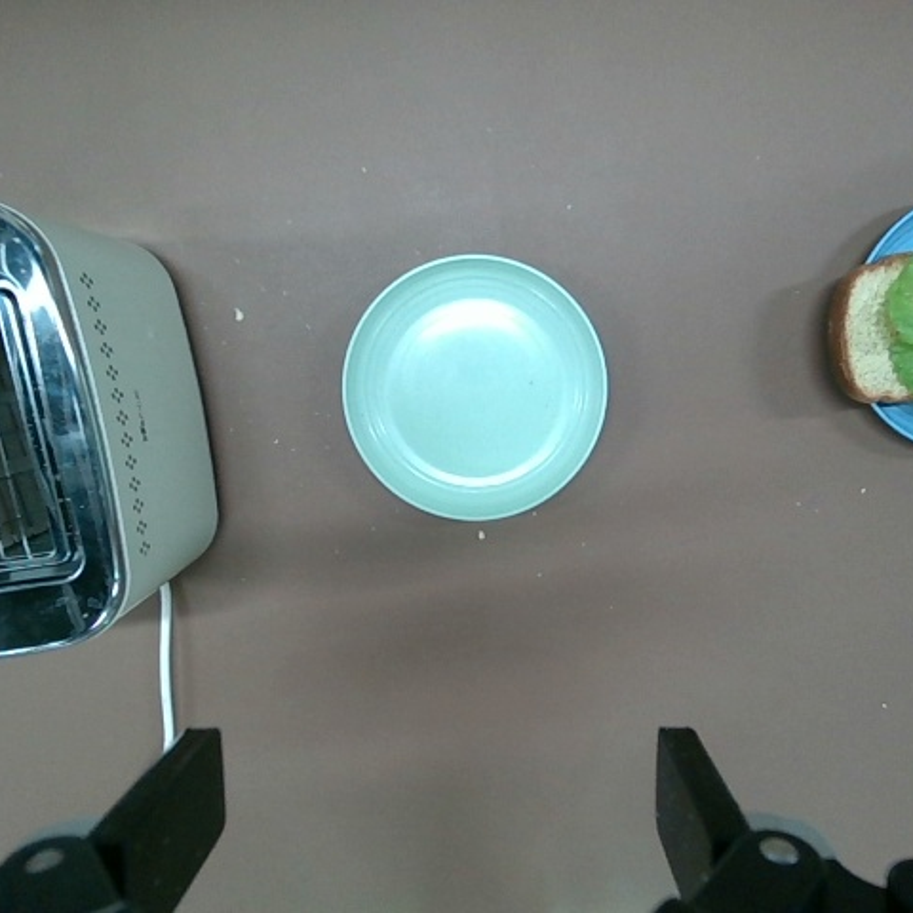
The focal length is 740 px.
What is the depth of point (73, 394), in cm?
39.1
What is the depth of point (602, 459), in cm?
58.9
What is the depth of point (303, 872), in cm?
64.3
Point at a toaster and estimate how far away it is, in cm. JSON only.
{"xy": [40, 333], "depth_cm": 38.4}
